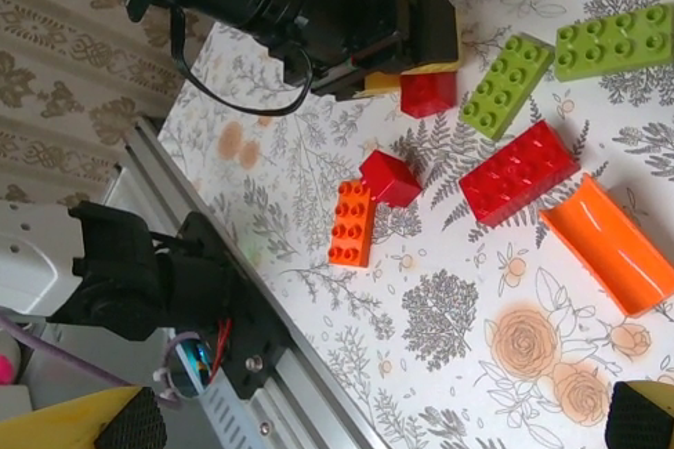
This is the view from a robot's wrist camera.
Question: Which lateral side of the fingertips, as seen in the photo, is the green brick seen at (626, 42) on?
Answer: right

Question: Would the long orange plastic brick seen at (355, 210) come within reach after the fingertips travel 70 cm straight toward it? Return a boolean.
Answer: true

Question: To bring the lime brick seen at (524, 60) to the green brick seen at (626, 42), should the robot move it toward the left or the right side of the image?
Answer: right

